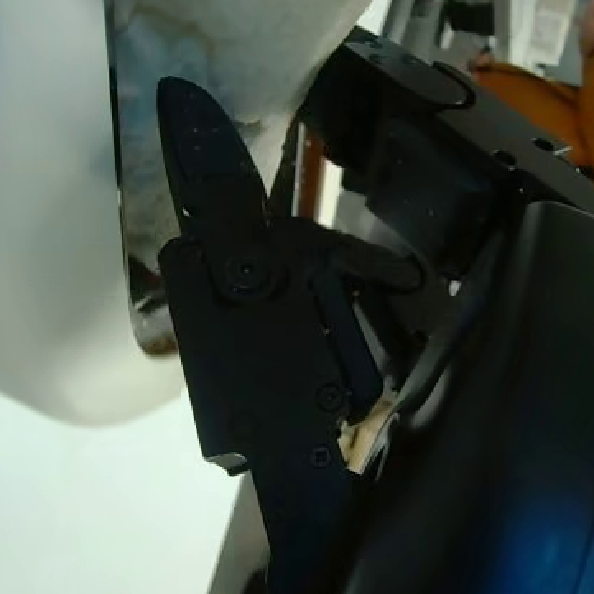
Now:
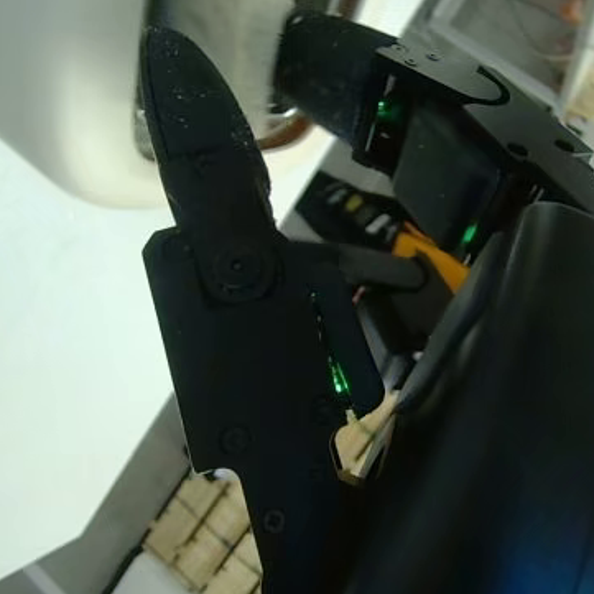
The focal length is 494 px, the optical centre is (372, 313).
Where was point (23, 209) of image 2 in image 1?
[27, 423]
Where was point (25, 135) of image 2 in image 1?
[10, 379]
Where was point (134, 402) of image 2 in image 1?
[184, 580]
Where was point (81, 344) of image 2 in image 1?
[116, 539]
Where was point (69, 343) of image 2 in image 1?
[104, 542]
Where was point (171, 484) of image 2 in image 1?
out of view
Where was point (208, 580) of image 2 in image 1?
out of view
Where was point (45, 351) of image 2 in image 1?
[80, 561]
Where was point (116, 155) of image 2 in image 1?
[118, 366]
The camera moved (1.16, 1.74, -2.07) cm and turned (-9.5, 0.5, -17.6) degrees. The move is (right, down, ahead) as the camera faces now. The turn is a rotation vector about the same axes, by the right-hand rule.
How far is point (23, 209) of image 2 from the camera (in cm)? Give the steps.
In image 1: (27, 423)
Lens distortion: small
Without the rotation = (27, 423) rotated by (9.5, -0.5, 17.6) degrees = (18, 232)
Parallax in y = 232 - 209 = 23 px
Pixels from centre = 232 - 313 = -81 px
Depth = (focal length × move down - pixels from centre × move ahead) / parallax = (494 × 1.74 - (-81) × (-2.07)) / 23 = (859.56 - 167.67) / 23 = 691.89 / 23 = 30.1 cm
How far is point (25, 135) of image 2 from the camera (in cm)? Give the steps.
In image 1: (10, 379)
Lens distortion: small
Without the rotation = (10, 379) rotated by (9.5, -0.5, 17.6) degrees = (9, 183)
Parallax in y = 183 - 135 = 48 px
Pixels from centre = 183 - 313 = -130 px
Depth = (focal length × move down - pixels from centre × move ahead) / parallax = (494 × 1.74 - (-130) × (-2.07)) / 48 = (859.56 - 269.1) / 48 = 590.46 / 48 = 12.3 cm
